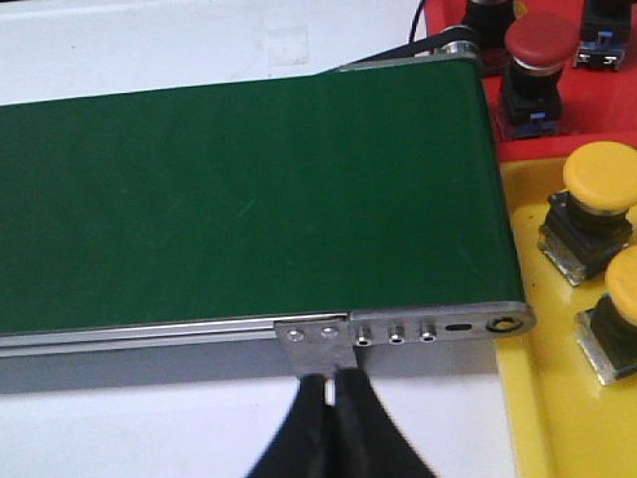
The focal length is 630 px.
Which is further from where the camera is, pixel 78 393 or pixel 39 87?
pixel 39 87

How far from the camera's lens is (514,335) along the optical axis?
0.29 m

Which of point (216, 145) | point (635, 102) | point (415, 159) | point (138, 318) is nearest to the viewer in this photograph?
point (138, 318)

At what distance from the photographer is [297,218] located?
0.31 m

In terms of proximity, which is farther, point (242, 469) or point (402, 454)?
point (242, 469)

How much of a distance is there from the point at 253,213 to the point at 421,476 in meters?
0.24

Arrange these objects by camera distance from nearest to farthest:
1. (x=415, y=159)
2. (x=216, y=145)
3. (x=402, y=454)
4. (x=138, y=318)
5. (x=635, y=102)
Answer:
(x=402, y=454)
(x=138, y=318)
(x=415, y=159)
(x=216, y=145)
(x=635, y=102)

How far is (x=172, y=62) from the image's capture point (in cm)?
48.7

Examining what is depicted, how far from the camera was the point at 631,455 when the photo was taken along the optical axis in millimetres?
297

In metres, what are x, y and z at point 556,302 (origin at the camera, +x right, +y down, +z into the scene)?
(0.128, 0.035, 0.342)

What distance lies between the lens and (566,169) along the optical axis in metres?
0.30

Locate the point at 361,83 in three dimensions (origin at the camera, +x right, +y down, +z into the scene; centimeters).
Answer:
(2.3, -8.5, 35.0)

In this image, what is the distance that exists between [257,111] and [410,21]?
0.620 ft

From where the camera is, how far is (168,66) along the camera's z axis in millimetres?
485

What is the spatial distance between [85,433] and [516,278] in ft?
0.78

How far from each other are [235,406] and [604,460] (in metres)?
0.18

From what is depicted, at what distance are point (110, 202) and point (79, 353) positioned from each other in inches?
3.04

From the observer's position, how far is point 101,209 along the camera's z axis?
327mm

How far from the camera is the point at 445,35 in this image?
0.36 metres

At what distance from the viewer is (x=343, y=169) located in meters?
0.32

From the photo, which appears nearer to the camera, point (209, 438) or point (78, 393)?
point (209, 438)

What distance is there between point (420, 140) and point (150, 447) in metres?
0.21

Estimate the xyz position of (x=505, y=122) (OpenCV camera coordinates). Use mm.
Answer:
(112, -70, 380)
